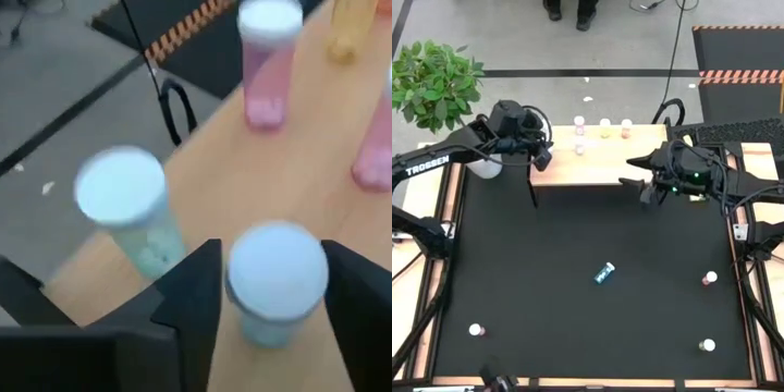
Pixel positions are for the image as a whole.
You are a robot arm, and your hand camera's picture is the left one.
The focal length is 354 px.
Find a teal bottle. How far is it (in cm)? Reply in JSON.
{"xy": [275, 285], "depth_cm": 9.1}
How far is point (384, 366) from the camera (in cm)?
6.7
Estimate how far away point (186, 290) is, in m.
0.07
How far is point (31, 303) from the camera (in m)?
0.12
